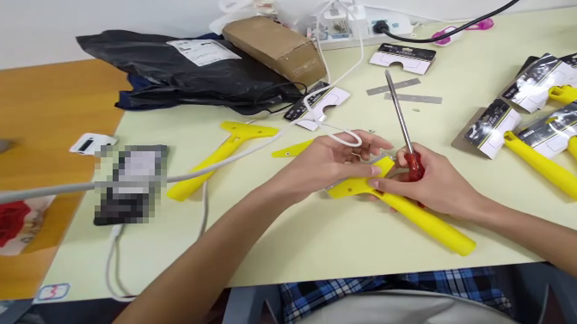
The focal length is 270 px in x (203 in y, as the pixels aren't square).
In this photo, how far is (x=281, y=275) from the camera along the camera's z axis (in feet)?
1.310

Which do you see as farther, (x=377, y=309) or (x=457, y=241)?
(x=377, y=309)

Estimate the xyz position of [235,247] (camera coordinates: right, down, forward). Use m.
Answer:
(-0.051, 0.120, 0.344)

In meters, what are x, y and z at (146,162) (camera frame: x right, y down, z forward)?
(-0.231, -0.005, 0.574)

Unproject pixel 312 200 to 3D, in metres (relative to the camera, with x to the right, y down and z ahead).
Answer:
(0.036, 0.072, 0.408)

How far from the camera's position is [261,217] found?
0.329 meters

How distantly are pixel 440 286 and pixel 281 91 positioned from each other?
1.698 feet

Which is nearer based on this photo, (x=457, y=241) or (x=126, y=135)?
(x=457, y=241)

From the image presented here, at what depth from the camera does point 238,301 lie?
20.70 inches

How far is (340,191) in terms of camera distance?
0.359 meters

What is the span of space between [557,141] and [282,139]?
1.400 ft

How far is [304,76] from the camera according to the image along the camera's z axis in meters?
0.486

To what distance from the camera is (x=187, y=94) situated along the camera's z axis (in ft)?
1.370

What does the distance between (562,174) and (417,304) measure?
1.123ft

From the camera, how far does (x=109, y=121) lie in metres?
0.808

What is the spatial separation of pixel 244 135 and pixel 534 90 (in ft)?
1.590

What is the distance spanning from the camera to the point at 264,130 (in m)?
0.496

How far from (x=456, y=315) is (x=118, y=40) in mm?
793

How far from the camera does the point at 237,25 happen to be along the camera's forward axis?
1.610 feet

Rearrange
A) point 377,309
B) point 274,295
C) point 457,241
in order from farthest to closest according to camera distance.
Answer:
point 274,295, point 377,309, point 457,241

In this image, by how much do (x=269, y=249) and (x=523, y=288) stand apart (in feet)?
1.667

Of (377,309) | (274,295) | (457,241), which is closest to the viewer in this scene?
(457,241)
